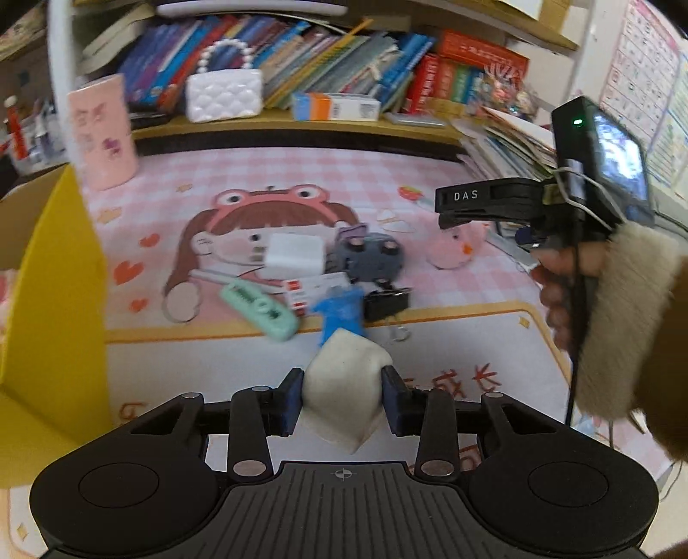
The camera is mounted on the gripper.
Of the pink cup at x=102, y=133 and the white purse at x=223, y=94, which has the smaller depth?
The pink cup
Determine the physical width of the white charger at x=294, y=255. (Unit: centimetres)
~5 centimetres
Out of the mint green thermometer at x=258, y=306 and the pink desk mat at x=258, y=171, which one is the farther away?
The pink desk mat
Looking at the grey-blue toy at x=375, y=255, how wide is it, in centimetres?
~6 centimetres
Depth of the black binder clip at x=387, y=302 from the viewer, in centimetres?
~27 centimetres
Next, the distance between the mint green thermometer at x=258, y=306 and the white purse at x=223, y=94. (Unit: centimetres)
~40 centimetres
